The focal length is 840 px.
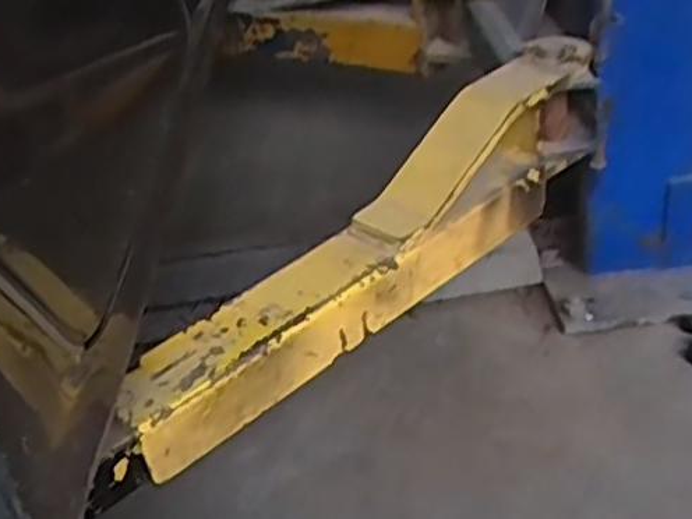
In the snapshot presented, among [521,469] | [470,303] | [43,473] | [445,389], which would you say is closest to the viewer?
[43,473]

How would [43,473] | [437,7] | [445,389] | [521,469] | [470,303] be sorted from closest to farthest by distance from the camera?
[43,473], [521,469], [445,389], [470,303], [437,7]

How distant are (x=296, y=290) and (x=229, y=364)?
0.398 ft

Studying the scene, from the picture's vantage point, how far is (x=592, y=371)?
3.908ft

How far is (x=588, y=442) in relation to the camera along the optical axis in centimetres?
108.7

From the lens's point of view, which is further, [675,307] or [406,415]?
[675,307]

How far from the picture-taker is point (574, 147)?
1.142 meters

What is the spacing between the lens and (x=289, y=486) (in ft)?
3.523

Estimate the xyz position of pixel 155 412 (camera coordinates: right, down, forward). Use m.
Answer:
(-0.175, 0.141, 0.766)

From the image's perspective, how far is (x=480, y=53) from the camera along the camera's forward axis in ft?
4.652

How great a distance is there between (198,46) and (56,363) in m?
1.000

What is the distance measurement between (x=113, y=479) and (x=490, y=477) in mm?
498

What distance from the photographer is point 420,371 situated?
121.3cm

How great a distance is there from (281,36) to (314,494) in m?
1.037

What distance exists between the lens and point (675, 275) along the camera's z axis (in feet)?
4.439

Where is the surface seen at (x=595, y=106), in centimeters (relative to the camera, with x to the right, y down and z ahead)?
(33.3, -20.4, 113.9)

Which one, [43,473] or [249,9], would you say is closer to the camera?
[43,473]

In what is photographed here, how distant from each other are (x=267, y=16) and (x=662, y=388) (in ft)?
3.483

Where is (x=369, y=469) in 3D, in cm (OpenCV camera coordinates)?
(2.9, 27.1, 108.5)

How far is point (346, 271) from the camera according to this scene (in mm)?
925

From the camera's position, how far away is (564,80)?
1.075m

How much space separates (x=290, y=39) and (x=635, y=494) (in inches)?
44.35

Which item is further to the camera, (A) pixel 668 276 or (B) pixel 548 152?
(A) pixel 668 276
